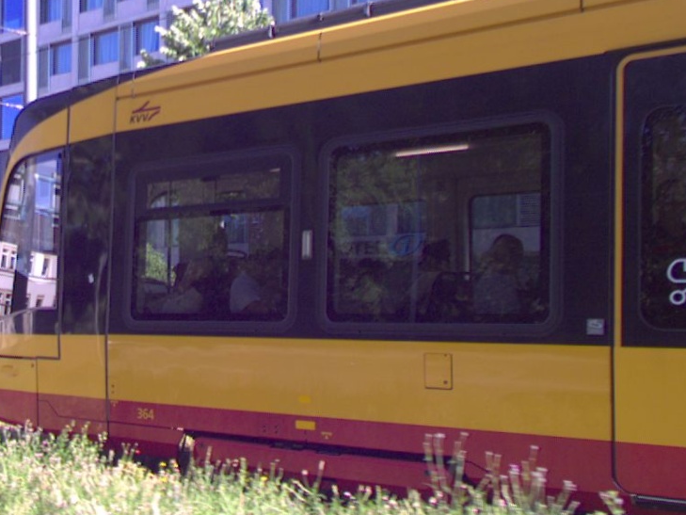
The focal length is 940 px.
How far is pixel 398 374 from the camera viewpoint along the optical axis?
612 centimetres

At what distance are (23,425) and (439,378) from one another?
3.69 m

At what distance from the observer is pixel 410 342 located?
609 cm

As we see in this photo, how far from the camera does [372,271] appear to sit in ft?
21.6

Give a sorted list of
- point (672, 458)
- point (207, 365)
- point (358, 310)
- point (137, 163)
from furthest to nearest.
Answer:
point (137, 163)
point (207, 365)
point (358, 310)
point (672, 458)

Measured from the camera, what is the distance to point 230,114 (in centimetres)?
694

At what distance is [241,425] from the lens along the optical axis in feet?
21.9

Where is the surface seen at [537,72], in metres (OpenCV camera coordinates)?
(1.09, -1.05, 6.03)

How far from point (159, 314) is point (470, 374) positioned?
239cm

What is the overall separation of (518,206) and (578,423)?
139 cm

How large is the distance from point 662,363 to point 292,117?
281 centimetres

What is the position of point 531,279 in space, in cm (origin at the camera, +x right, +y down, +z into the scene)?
(112, 14, 628)

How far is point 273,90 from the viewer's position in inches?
264

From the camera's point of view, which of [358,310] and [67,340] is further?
[67,340]

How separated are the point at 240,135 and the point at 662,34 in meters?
2.73

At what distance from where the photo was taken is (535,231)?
20.4ft

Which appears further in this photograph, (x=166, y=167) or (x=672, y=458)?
(x=166, y=167)

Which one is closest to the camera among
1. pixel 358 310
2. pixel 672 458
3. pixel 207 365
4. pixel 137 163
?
pixel 672 458

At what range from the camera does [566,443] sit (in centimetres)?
571

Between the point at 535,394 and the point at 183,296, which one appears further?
the point at 183,296

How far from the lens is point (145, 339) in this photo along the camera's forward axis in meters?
7.06

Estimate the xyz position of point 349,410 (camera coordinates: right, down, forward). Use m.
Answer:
(0.03, 0.97, 6.27)

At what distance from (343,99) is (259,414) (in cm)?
215
